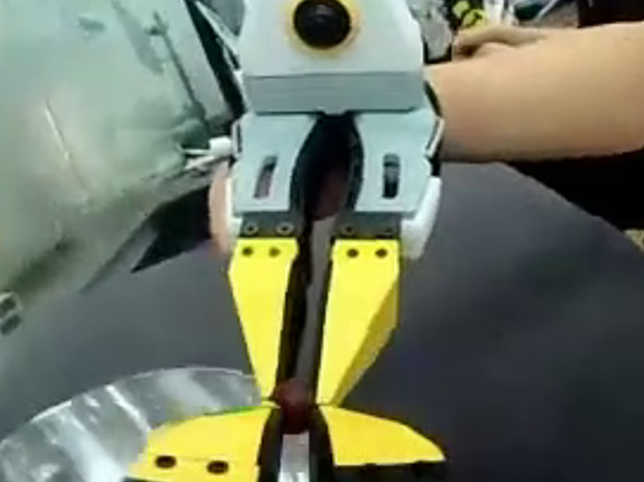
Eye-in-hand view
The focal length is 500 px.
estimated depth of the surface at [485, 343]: 13.3 inches
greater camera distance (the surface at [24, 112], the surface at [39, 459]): The surface at [24, 112]
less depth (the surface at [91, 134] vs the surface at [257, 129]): The surface at [257, 129]
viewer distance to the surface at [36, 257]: 32.7 inches
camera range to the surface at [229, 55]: 39.4 inches
